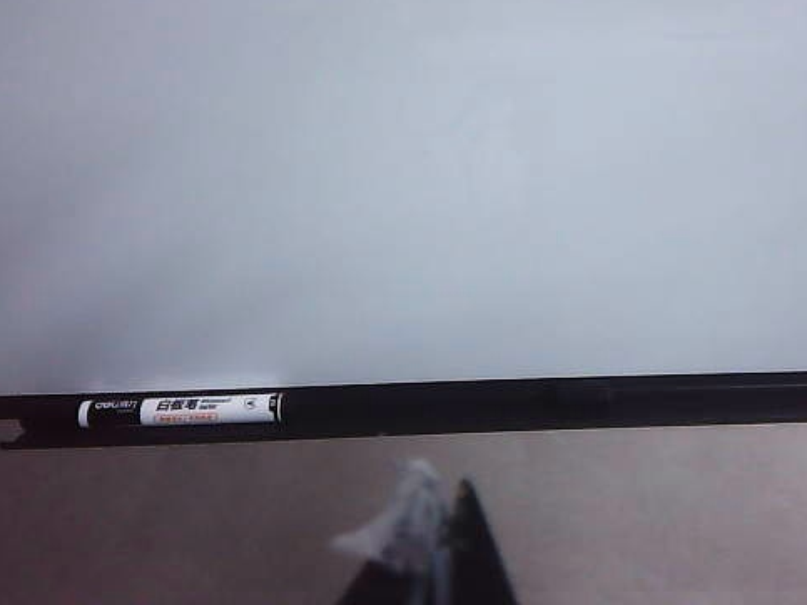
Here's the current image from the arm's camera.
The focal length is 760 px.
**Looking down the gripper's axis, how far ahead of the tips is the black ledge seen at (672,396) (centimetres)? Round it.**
I'd say 28cm.

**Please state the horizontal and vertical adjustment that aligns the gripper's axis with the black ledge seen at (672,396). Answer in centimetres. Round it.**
The gripper should go 10cm to the right and 24cm down.

